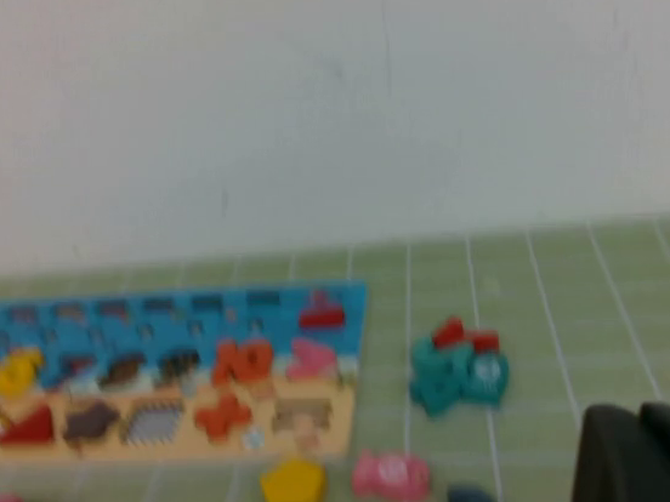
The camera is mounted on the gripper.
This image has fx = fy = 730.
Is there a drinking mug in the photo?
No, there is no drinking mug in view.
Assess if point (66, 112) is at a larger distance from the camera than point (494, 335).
Yep.
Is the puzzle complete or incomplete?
The puzzle is incomplete, with some slots empty and loose pieces lying off the board.
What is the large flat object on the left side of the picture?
It is a puzzle board with a blue and tan picture and shaped pieces on it.
